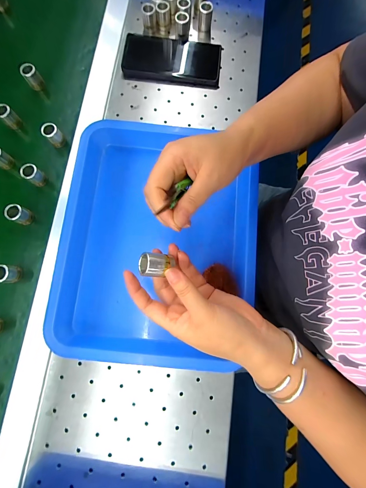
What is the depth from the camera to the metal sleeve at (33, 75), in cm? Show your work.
Opposite edges: (22, 63), (42, 91)
Actual span across the view ≈ 5.6 cm
Apparent span = √((42 - 22)² + (91 - 63)²) = 34 px
Focal length ≈ 230 px
Depth = focal length · actual span / apparent span = 230 · 5.6 / 34 = 37.9 cm
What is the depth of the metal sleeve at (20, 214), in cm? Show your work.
Opposite edges: (3, 210), (33, 220)
Actual span across the view ≈ 4.5 cm
Apparent span = √((33 - 3)² + (220 - 210)²) = 32 px
Depth = focal length · actual span / apparent span = 230 · 4.5 / 32 = 32.3 cm
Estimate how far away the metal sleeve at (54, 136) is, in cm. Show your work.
Opposite edges: (43, 124), (64, 145)
Actual span across the view ≈ 4.6 cm
Apparent span = √((64 - 43)² + (145 - 124)²) = 30 px
Depth = focal length · actual span / apparent span = 230 · 4.6 / 30 = 35.3 cm
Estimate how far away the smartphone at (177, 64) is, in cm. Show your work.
Opposite edges: (122, 55), (220, 67)
Actual span across the view ≈ 16.7 cm
Apparent span = √((220 - 122)² + (67 - 55)²) = 99 px
Depth = focal length · actual span / apparent span = 230 · 16.7 / 99 = 38.8 cm
